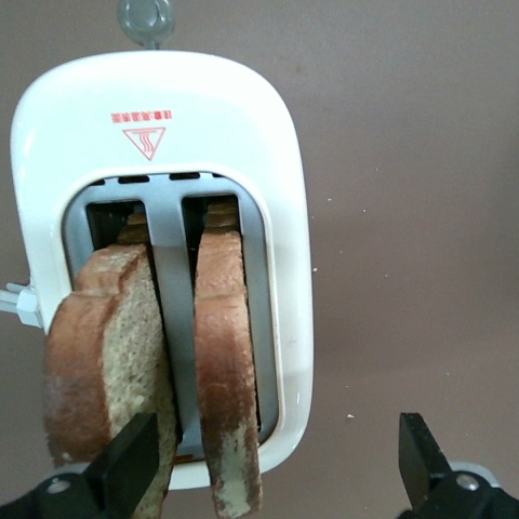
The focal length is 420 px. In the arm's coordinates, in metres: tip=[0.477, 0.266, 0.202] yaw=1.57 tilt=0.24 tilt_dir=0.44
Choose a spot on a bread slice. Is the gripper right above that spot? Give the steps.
Bread slice: pixel (225, 357)
Spot straight below the gripper: (275, 360)
Offset right in the picture ~ -0.016 m
Offset up in the picture ~ 0.041 m
Picture right, in the arm's axes = (cos(yaw), sin(yaw)) = (cos(1.57), sin(1.57)) = (0.001, 1.000)
Picture up, in the arm's axes = (-sin(yaw), cos(yaw)) = (-1.000, 0.001)
Move = offset right * picture right + offset up * picture up = -0.016 * (0.001, 1.000) + 0.041 * (-1.000, 0.001) = (-0.041, -0.016) m
Goal = tip + move = (0.477, 0.266) + (-0.041, -0.016) = (0.436, 0.250) m
Distance to move = sqrt((-0.041)**2 + (-0.016)**2) = 0.044 m
Lined up (within 0.02 m)? 0.044 >= 0.02, so no
